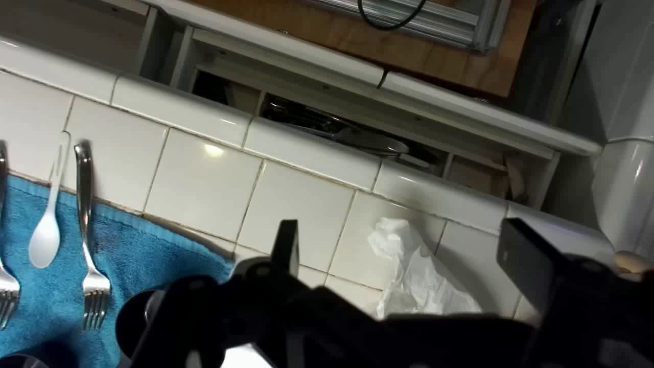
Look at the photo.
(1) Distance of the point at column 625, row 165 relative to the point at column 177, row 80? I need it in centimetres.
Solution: About 59.6 cm apart.
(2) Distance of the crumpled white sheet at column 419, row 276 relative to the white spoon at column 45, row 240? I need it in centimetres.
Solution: About 42.3 cm apart.
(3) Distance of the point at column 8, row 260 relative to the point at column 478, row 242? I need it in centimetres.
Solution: About 54.2 cm apart.
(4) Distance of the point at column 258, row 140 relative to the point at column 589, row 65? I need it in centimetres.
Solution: About 56.2 cm apart.
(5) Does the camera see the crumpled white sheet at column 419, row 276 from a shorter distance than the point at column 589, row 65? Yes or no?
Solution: Yes.
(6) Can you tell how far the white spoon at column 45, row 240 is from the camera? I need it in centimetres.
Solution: Roughly 42.4 cm.
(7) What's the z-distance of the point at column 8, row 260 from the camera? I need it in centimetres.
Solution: About 43.0 cm.
